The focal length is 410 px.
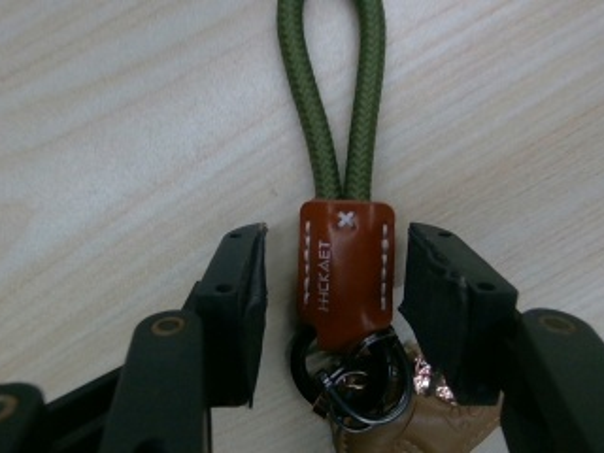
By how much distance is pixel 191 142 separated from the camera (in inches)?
4.56

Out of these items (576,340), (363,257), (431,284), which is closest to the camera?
(576,340)

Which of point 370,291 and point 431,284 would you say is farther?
point 370,291

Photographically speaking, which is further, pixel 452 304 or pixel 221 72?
pixel 221 72

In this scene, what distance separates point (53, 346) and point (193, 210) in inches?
2.26

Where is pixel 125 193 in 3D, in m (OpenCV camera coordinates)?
(-0.050, -0.009, 0.117)

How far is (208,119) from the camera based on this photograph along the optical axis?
115 mm

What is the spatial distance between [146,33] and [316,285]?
3.31 inches

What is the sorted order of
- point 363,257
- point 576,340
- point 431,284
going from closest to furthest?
point 576,340, point 431,284, point 363,257

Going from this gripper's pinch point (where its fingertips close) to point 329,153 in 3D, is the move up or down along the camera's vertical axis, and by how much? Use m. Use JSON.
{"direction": "up", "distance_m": 0.027}

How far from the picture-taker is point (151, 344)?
2.47 inches

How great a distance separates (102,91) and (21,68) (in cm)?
2.3

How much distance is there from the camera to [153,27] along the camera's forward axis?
0.373 feet

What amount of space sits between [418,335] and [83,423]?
0.08 meters

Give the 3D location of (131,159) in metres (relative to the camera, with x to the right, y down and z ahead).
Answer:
(-0.048, -0.019, 0.116)

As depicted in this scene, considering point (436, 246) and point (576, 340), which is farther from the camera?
point (436, 246)

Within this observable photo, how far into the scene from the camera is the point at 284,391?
0.395 ft

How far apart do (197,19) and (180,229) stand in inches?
2.31

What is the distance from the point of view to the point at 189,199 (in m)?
0.12

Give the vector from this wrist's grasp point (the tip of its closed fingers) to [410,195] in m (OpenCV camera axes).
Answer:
(0.021, -0.016, 0.004)

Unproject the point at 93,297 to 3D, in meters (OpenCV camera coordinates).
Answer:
(-0.060, 0.020, 0.118)

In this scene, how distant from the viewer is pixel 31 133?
4.53 inches

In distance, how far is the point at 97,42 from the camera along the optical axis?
11.4 centimetres

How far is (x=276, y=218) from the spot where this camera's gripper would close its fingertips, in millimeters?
20

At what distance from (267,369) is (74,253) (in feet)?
0.21

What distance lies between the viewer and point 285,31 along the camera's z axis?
0.362 feet

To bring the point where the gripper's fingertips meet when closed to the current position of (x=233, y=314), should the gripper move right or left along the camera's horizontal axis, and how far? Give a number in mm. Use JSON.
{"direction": "left", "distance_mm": 22}
